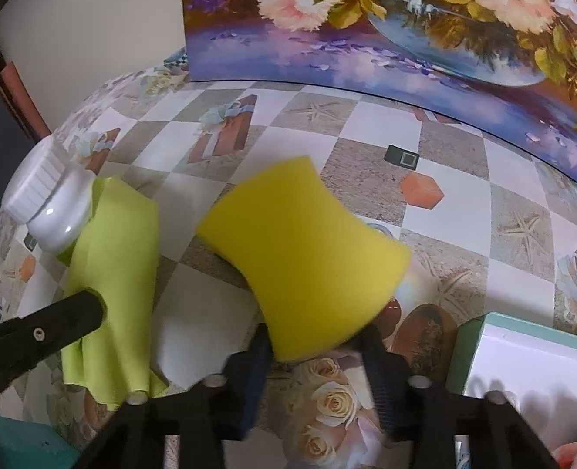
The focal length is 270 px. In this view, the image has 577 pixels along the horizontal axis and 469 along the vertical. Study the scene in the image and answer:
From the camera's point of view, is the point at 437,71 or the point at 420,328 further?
the point at 437,71

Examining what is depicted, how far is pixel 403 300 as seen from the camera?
0.129 metres

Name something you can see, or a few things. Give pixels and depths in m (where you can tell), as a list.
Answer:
- yellow sponge (305, 248): 0.109 m
- white bottle (52, 197)
- flower painting (439, 41)
- green cloth (113, 258): 0.105 m
- teal-rimmed white box (469, 345): 0.088 m

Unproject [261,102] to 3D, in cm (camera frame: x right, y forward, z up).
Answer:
(-2.9, 24.5, 13.3)

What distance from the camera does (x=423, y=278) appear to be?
133 millimetres

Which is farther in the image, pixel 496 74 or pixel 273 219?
pixel 496 74

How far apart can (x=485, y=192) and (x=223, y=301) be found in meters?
0.194

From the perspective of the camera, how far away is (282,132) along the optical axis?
212 millimetres

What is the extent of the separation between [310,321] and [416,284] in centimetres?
7.0

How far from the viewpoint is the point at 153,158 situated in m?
0.226

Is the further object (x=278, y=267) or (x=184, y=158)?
(x=184, y=158)

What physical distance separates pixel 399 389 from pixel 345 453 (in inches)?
2.49

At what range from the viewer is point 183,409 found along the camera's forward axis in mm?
61

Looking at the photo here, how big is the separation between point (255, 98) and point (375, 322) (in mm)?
238

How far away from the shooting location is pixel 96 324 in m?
0.096

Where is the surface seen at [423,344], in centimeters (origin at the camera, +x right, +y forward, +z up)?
(6.8, 11.6, -5.6)

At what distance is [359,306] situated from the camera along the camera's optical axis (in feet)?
0.324

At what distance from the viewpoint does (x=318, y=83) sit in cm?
24.7
